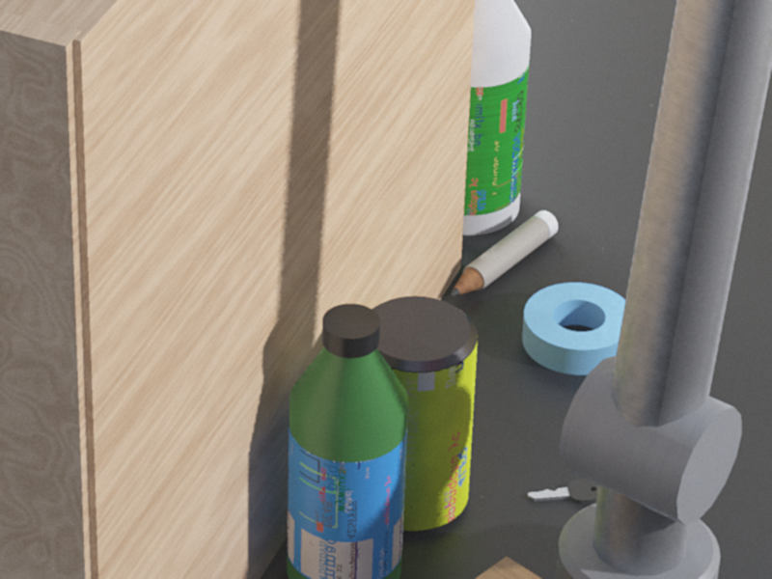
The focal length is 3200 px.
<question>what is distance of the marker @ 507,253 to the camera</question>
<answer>1.97 meters</answer>
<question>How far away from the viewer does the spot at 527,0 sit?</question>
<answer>2.24 meters</answer>
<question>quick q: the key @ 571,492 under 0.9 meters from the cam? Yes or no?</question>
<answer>no</answer>
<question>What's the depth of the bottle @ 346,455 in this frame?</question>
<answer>1.67 meters</answer>
